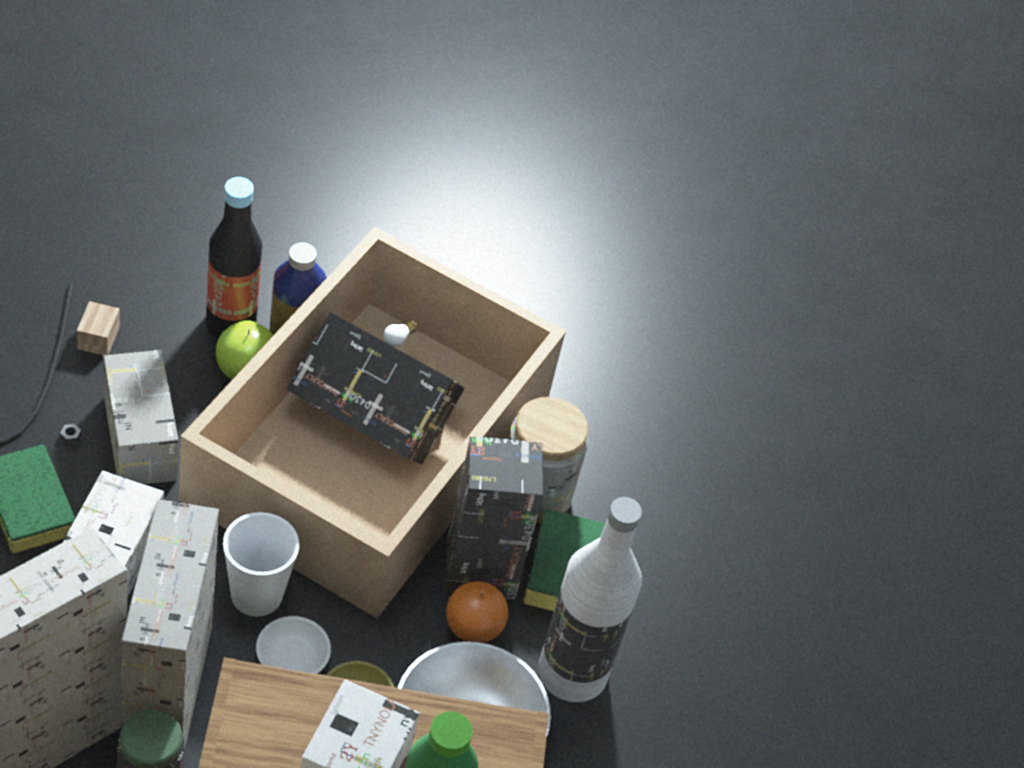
Edge to edge, how wide is the box @ (140, 417)?
0.07 metres
gripper aperture needed for the bottle @ (234, 262)?
0.06 metres
Report the longest visible dimension of the box @ (140, 417).
0.15 metres
